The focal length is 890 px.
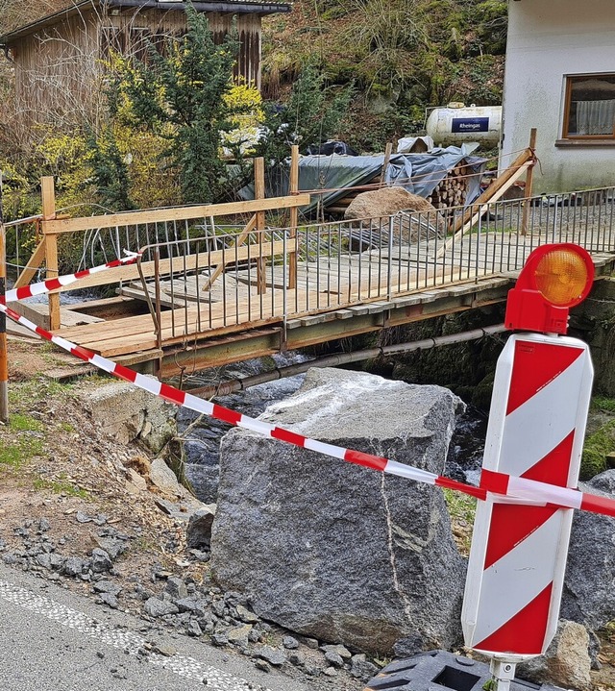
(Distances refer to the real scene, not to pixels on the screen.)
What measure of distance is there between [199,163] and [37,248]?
5.84m

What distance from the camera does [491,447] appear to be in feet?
9.21

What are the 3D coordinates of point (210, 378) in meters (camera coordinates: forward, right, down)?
(12.25, -1.33, 0.45)

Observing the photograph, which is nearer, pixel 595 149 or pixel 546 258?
pixel 546 258

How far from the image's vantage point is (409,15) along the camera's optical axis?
2728 centimetres

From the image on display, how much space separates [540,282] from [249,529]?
211 cm

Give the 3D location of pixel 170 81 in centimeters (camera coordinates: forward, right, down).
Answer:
(1356, -209, -404)

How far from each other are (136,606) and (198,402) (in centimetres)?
96

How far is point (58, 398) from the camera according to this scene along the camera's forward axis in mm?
6852

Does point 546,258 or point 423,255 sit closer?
point 546,258

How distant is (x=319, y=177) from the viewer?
18.2 meters

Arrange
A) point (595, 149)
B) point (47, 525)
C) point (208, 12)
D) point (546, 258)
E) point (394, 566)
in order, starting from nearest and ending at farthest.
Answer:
point (546, 258) → point (394, 566) → point (47, 525) → point (595, 149) → point (208, 12)

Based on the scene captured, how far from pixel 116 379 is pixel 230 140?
26.9ft

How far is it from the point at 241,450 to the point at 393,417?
77 centimetres

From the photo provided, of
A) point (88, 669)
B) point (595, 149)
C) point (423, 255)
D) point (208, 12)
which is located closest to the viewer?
point (88, 669)

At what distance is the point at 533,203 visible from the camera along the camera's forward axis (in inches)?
579

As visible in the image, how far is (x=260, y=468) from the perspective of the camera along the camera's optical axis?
13.9ft

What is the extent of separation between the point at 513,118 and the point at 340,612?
55.2ft

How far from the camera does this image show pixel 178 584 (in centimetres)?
420

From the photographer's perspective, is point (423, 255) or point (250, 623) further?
point (423, 255)

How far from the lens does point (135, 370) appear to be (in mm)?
7883

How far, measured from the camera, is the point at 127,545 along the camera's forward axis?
4629mm

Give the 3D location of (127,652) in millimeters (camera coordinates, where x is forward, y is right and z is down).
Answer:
(3463, -703, 1197)
